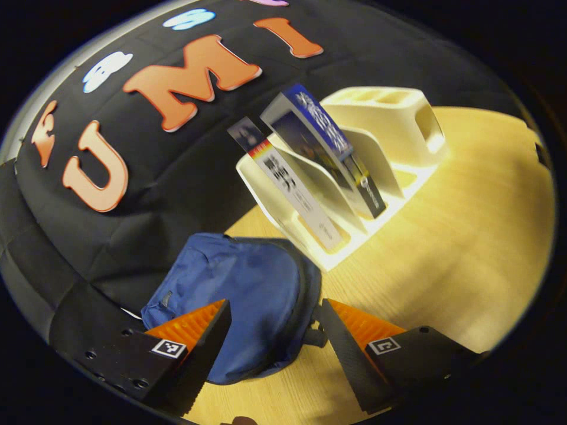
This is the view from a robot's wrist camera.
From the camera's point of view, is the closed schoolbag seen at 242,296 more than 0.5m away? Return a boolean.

False

